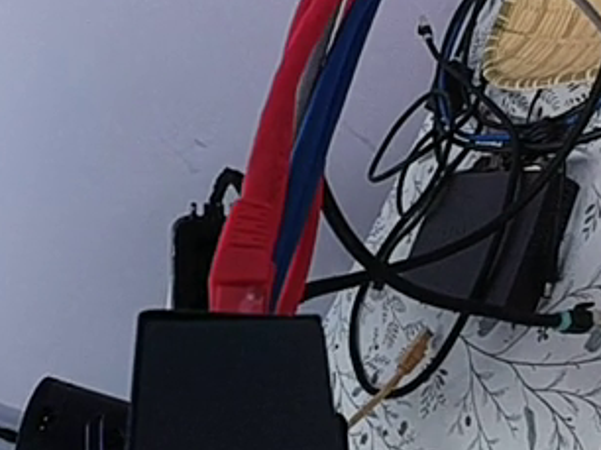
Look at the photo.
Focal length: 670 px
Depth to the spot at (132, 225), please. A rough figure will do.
Approximately 74 cm.
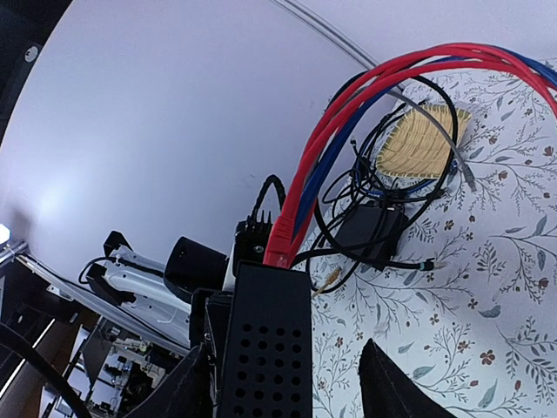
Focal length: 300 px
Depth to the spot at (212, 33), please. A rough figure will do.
Approximately 65 cm.
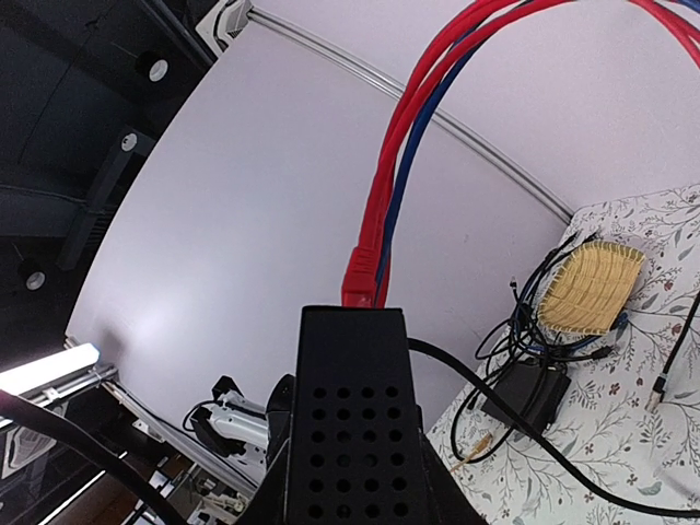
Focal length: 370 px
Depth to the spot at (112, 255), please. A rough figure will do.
Approximately 83 cm.
